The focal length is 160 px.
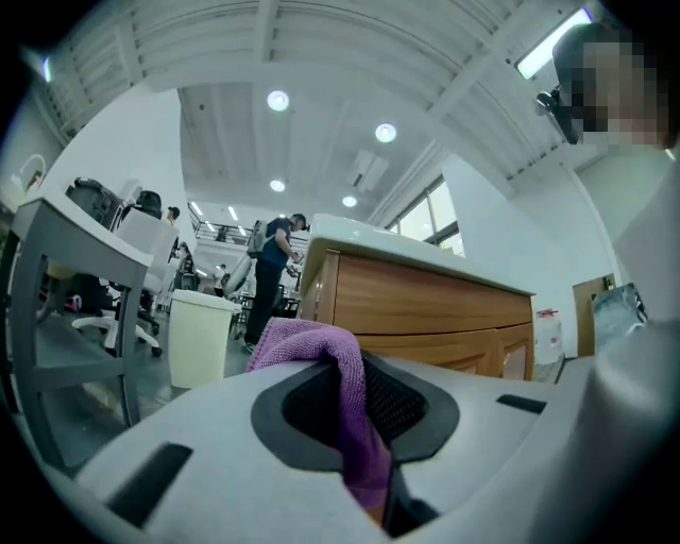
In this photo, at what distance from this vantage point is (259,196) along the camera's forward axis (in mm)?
6223

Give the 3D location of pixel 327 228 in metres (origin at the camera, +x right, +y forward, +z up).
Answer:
(-0.016, 0.136, 0.038)

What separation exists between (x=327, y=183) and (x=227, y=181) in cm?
452.5

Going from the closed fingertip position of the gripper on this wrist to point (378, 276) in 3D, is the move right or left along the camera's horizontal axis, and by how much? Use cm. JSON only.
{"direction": "right", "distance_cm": 2.3}

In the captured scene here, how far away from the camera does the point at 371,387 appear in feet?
0.274

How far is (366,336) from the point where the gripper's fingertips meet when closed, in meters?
0.030

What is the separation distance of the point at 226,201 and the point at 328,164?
4849 mm

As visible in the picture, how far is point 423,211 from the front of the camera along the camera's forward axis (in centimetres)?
466.0

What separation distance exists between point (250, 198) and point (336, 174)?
3933mm

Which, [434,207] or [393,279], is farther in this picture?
[434,207]

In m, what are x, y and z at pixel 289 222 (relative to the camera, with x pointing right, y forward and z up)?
(-0.644, 1.716, 0.573)

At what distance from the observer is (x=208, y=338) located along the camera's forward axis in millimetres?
531

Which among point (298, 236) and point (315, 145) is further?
point (298, 236)

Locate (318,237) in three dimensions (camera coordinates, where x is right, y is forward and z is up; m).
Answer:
(-0.024, 0.134, 0.030)

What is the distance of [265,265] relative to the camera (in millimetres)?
1462

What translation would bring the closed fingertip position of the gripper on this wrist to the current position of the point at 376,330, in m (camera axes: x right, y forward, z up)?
(0.020, 0.033, 0.000)

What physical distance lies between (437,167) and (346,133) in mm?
2955

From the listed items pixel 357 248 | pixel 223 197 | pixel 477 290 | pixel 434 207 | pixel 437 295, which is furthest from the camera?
pixel 223 197

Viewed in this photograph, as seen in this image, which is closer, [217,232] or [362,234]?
[362,234]

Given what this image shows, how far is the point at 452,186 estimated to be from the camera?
3.196 m

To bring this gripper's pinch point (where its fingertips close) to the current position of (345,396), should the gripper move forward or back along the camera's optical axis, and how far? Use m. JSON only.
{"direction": "back", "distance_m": 0.030}

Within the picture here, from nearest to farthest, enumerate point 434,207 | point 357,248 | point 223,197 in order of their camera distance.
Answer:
point 357,248 < point 434,207 < point 223,197

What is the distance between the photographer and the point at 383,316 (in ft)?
0.485

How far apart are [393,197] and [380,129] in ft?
7.822

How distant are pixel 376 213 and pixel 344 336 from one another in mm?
6776

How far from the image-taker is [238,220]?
643.7 centimetres

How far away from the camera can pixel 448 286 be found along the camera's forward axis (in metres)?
0.186
